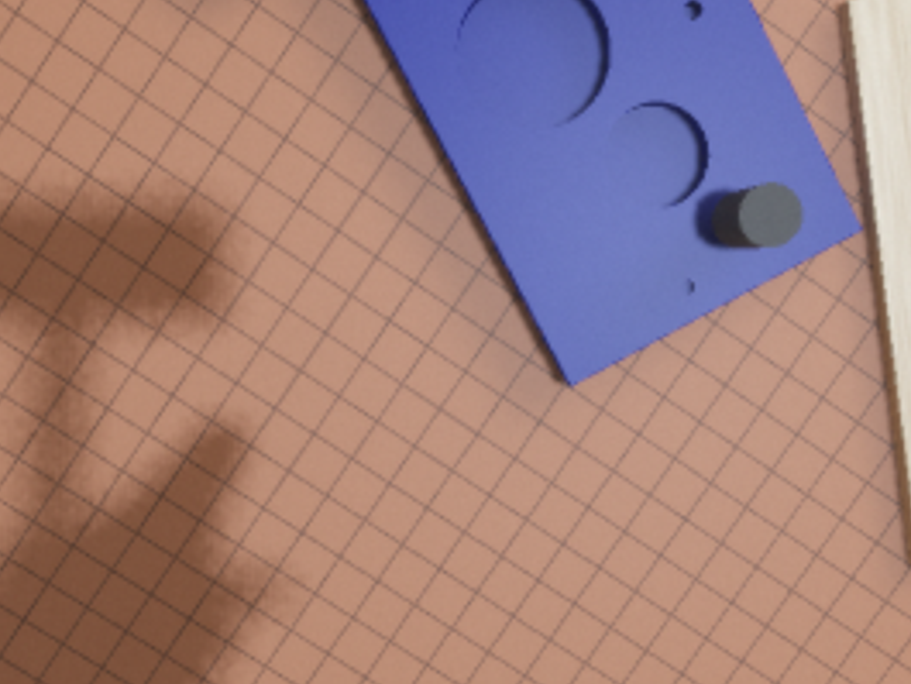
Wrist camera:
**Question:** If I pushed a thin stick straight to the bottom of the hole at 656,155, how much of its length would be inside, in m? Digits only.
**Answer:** 0.01

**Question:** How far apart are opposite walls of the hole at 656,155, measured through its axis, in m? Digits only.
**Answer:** 0.04

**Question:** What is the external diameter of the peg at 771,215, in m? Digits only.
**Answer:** 0.02

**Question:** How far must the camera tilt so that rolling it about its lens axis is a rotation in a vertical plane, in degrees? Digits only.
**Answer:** 87

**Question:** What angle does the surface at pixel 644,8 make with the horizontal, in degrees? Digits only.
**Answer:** 0

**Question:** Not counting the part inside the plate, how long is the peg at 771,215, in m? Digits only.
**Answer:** 0.04

